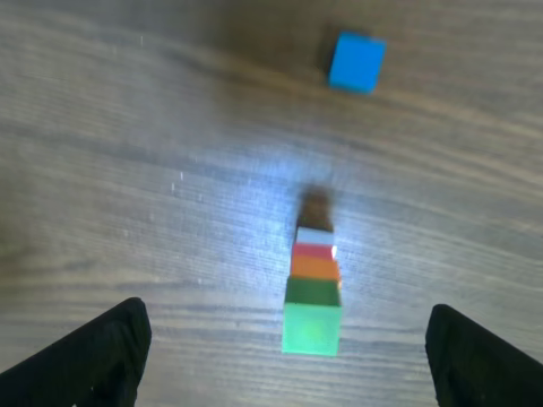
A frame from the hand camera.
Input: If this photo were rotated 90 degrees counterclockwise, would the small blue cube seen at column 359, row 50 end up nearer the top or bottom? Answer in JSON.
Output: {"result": "top"}
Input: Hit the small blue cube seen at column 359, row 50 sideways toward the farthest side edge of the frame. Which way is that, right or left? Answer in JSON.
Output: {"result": "left"}
